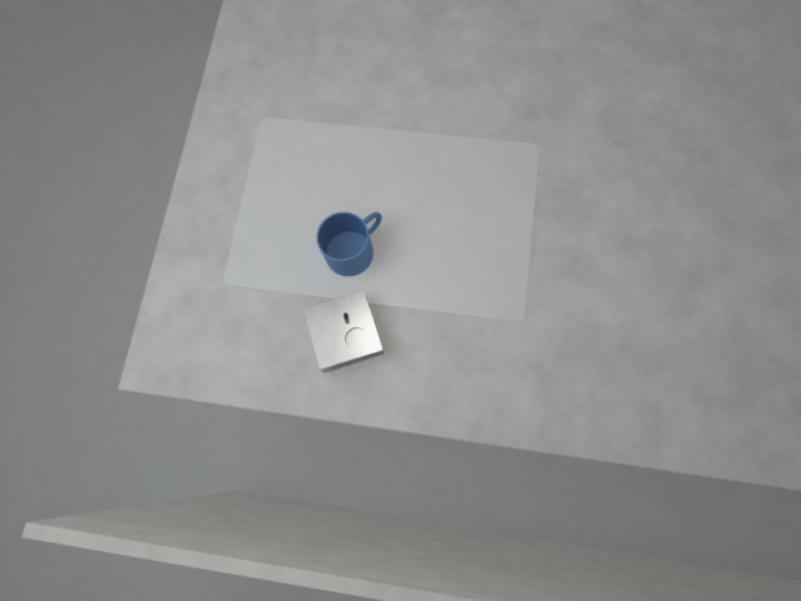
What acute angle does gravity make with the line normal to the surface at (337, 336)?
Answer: ~0°
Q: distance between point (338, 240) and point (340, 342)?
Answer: ~0.196 metres
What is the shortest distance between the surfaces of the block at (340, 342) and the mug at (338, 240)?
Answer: ~0.042 metres
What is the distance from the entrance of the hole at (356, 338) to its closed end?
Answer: ~0.012 metres
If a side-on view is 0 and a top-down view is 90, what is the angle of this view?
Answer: ~74°
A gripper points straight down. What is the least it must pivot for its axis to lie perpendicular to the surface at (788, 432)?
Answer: ~0°
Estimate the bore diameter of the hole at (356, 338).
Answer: ~0.039 metres
